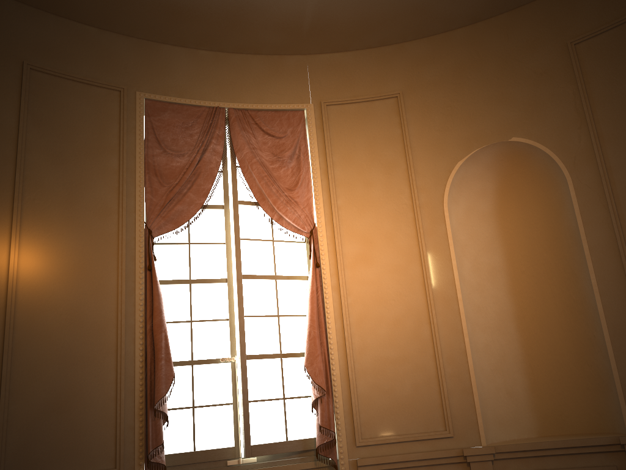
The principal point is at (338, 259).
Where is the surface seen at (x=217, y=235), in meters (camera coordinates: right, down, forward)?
(-0.97, -0.19, 4.36)

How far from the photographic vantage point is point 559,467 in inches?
143

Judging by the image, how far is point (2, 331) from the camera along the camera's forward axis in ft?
10.7

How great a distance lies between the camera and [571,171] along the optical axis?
401 cm

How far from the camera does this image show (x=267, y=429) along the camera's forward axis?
3.96 metres

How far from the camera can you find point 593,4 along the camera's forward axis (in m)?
4.14

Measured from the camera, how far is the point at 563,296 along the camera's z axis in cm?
421

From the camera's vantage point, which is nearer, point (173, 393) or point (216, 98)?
point (173, 393)

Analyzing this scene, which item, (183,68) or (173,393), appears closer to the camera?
(173,393)

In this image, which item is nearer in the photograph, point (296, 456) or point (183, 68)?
point (296, 456)

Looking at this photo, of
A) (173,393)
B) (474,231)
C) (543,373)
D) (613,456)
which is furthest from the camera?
(474,231)

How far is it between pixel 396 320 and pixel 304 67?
7.73 ft

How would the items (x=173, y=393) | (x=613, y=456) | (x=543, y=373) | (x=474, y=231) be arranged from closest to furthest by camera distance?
(x=613, y=456) < (x=173, y=393) < (x=543, y=373) < (x=474, y=231)

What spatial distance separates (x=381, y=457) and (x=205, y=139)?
109 inches

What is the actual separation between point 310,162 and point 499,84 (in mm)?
1667

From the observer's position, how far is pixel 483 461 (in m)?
3.74

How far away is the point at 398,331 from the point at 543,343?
3.87 feet

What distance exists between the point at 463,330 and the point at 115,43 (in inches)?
137

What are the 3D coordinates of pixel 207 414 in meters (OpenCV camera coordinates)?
(-0.95, 1.13, 3.95)

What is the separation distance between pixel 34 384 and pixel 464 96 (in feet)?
12.4

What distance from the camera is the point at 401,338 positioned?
4.09m

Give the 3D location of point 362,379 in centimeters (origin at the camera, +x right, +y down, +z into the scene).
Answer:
(18, 88, 402)

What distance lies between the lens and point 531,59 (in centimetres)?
433
